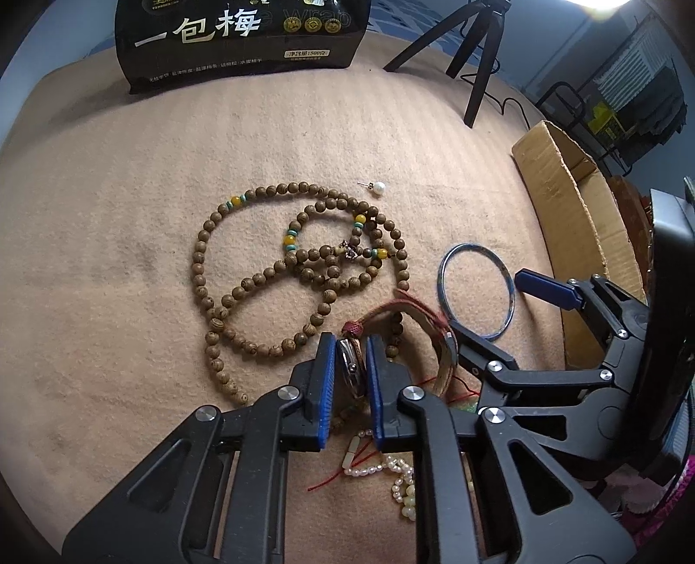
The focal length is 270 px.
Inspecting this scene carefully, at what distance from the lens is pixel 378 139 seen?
19.3 cm

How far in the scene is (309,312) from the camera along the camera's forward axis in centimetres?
13.5

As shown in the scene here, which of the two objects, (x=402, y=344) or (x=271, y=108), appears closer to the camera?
(x=402, y=344)

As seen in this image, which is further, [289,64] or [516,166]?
[516,166]

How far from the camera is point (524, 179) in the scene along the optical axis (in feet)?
0.78

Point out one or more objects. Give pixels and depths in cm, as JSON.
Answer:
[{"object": "watch", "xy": [353, 364], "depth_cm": 11.2}]

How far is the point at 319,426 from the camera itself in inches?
2.60

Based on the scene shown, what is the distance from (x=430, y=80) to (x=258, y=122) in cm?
24.4

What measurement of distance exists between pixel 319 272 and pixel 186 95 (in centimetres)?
20.1

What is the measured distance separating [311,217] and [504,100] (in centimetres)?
41.1

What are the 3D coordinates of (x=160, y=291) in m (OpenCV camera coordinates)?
(-0.099, 0.009, 0.116)

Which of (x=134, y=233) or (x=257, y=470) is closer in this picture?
(x=257, y=470)

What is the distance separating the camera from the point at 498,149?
0.826 ft

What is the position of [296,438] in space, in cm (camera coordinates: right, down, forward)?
(-1.4, 4.5, 6.2)

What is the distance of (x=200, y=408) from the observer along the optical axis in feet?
0.21

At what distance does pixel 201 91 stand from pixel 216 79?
0.080 feet

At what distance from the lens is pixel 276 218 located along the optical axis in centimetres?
14.7

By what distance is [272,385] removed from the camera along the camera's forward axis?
0.12 metres
